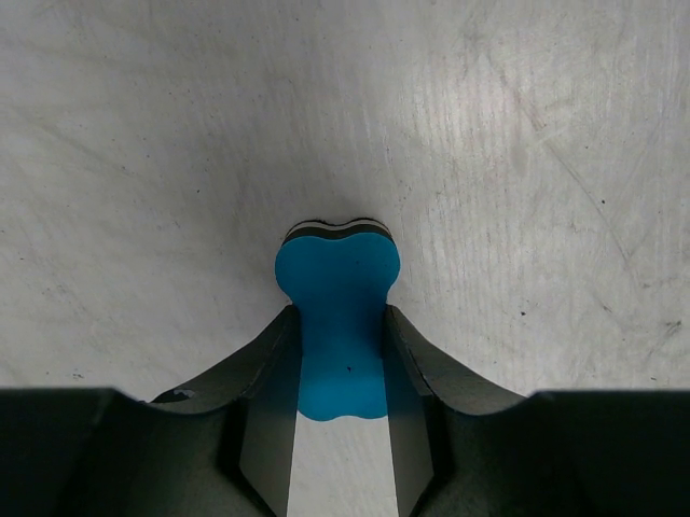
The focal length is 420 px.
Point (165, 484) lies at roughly 4 cm from the camera.
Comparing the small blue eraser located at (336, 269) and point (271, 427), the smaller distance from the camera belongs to point (271, 427).
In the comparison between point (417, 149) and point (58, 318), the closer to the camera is point (417, 149).
